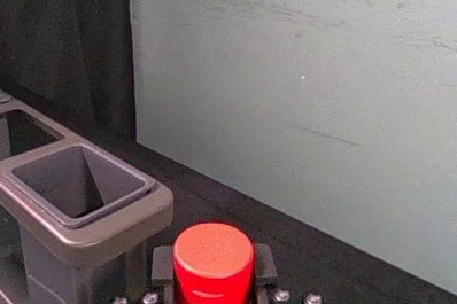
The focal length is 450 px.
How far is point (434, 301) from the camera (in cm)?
36.7
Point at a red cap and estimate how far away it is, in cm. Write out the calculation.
Location: (212, 252)
Edge pixels: (175, 273), (252, 273)
Span in the image = 252 - 175 = 77 px
Real span: about 2.4 cm
Depth = focal length * real span / span in the image = 450 * 2.4 / 77 = 14.0 cm
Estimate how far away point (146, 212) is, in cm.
20.7
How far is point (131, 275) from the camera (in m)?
0.224
